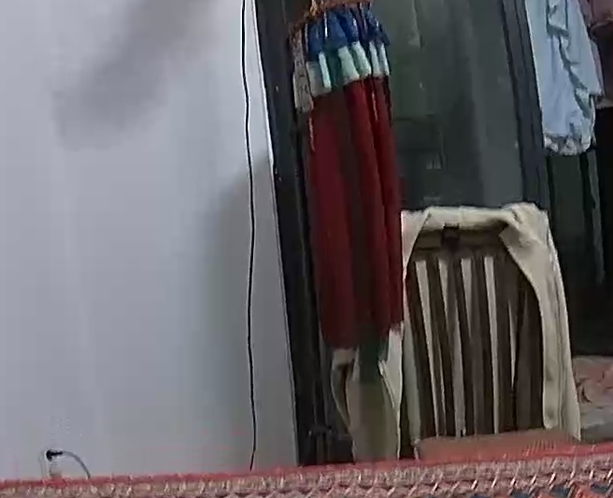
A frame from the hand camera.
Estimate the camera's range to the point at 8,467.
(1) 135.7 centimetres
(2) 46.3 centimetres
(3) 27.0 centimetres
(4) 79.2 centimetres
1
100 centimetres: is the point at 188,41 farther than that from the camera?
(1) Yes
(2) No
1
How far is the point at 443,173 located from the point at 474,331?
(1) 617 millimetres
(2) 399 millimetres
1
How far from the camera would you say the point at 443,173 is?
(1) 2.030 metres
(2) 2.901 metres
1
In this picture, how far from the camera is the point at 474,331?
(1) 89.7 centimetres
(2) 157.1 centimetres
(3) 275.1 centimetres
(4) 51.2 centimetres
2
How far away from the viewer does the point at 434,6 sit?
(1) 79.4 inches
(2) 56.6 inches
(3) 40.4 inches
1
